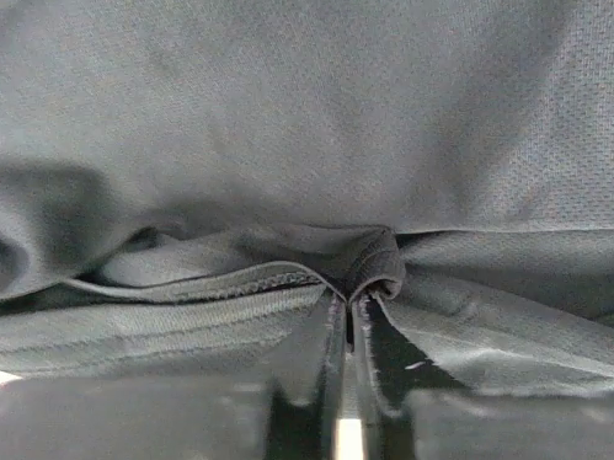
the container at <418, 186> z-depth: no container in this image
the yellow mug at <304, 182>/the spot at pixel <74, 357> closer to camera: not in view
